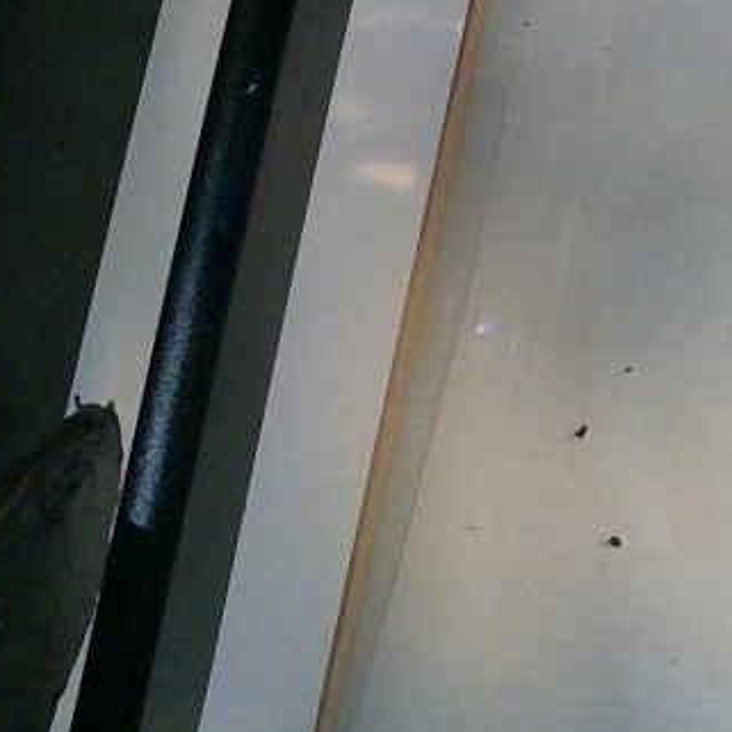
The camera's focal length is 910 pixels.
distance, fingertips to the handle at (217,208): 41 mm
